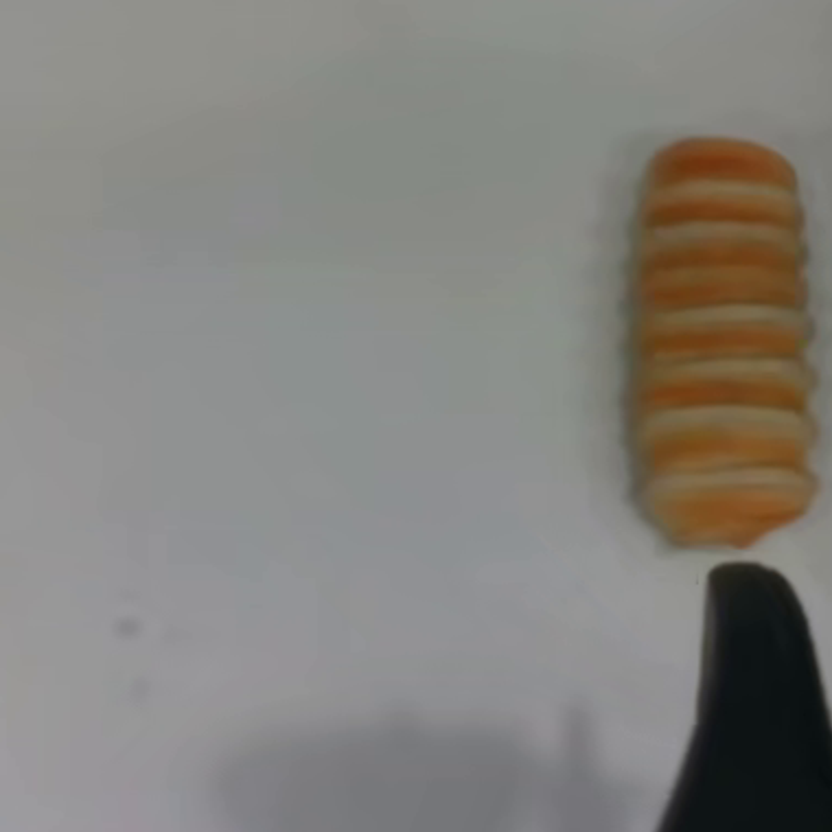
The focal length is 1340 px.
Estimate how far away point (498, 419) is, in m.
0.483
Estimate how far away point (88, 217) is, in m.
0.501
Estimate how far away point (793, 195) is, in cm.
49.1
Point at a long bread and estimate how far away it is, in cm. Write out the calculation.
Pixel: (723, 340)
Edges: (721, 139), (721, 546)
Apparent span = 546 - 139 = 407 px
Physical span ≈ 14.8 cm
Depth = focal length × physical span / apparent span = 1340 × 14.8 / 407 = 48.7 cm
